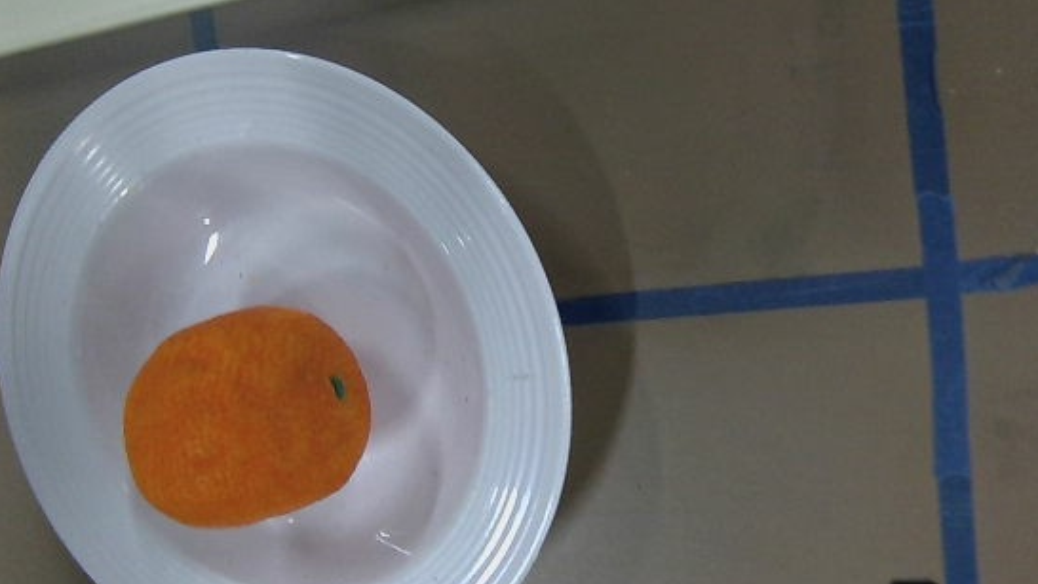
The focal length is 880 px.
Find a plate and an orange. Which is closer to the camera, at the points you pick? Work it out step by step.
Plate: at (232, 179), depth: about 30.8 cm
Orange: at (249, 404), depth: about 26.8 cm
Compare the depths: 26.8 < 30.8
Answer: orange
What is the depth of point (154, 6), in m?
0.327
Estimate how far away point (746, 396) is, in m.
0.290
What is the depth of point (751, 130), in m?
0.277
